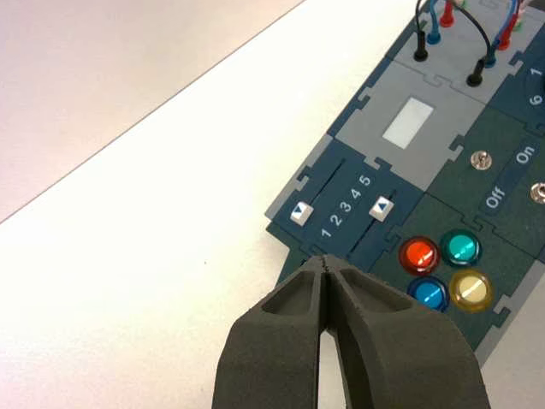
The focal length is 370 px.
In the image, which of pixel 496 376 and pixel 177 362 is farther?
pixel 177 362

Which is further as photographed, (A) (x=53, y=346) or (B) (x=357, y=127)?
(A) (x=53, y=346)

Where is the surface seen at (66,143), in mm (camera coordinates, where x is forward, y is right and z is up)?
(512, -273, 82)

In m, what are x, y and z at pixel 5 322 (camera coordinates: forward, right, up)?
(0.514, -0.353, -0.156)

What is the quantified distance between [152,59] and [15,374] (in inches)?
17.05

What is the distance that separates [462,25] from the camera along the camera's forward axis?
13.69 inches

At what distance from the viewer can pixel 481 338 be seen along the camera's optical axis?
0.896 ft

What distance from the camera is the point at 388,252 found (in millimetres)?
311

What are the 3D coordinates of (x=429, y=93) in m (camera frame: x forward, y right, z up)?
(0.341, 0.148, 0.105)

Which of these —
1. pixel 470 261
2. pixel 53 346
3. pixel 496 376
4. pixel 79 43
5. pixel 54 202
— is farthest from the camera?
pixel 54 202

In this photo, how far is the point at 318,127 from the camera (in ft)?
1.512

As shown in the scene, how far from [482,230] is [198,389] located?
1.096ft

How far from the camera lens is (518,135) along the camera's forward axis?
30.6 centimetres

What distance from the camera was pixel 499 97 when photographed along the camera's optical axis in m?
0.320

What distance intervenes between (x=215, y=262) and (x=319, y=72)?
277mm

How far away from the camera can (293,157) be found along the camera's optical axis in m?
0.459

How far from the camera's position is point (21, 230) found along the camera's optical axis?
0.551 metres

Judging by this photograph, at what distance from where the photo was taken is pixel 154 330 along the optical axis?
447mm

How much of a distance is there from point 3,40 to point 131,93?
145 mm

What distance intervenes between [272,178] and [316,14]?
24.5 centimetres

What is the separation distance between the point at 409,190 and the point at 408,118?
7.2 centimetres

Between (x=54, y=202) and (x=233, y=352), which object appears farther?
(x=54, y=202)

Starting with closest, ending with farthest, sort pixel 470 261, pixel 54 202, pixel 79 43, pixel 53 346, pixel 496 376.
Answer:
pixel 470 261 < pixel 496 376 < pixel 79 43 < pixel 53 346 < pixel 54 202
